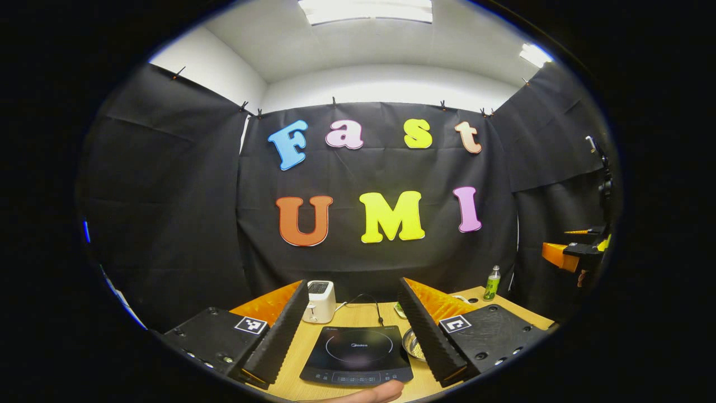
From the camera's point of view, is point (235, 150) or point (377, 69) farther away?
point (377, 69)
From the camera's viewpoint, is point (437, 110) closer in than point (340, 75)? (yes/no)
Yes
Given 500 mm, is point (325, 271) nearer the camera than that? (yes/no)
No
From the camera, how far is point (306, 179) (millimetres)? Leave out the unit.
1001
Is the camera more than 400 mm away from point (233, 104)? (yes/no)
Yes
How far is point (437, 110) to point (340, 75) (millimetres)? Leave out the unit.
1681
